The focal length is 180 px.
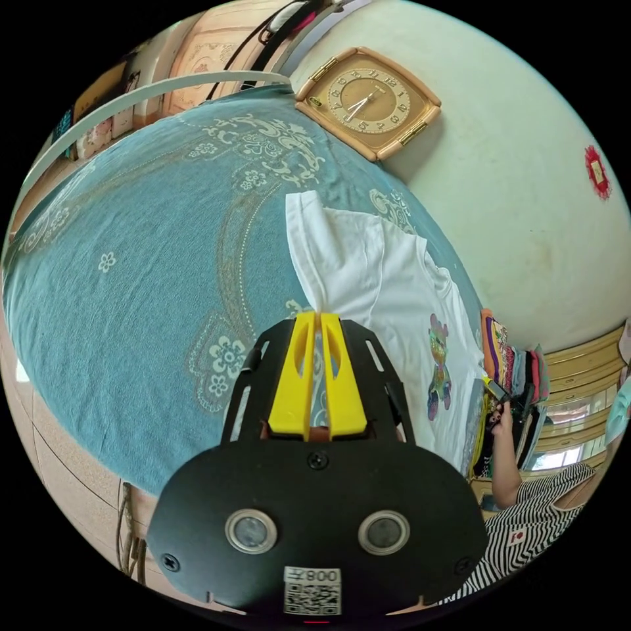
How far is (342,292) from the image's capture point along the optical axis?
0.359 metres

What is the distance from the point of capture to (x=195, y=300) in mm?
215

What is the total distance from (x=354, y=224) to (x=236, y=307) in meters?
0.362

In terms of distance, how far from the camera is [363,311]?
1.252 feet

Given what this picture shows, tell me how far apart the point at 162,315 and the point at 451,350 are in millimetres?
845

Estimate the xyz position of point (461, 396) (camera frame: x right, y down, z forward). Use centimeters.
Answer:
(59.8, 32.1, 60.0)

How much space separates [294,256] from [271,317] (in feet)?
0.390

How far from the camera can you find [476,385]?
737 mm

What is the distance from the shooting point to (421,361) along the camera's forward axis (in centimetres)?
46.7

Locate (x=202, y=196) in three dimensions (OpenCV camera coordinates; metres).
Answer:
(-0.203, -0.214, 0.239)

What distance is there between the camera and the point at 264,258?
285mm

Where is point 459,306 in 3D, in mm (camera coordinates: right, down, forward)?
(657, -62, 714)

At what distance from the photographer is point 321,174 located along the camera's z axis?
0.419 meters

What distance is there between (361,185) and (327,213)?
0.272 metres

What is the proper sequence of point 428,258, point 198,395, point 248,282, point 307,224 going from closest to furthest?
point 198,395 < point 248,282 < point 307,224 < point 428,258

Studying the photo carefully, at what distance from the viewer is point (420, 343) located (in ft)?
1.571

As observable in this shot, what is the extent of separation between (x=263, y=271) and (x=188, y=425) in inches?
9.74

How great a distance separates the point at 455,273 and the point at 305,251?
37.50 inches

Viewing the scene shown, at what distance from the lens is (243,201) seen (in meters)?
0.283

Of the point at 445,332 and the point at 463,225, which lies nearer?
the point at 445,332

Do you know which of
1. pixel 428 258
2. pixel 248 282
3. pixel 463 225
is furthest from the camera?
pixel 463 225

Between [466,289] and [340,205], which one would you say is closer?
[340,205]

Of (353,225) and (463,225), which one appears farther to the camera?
(463,225)
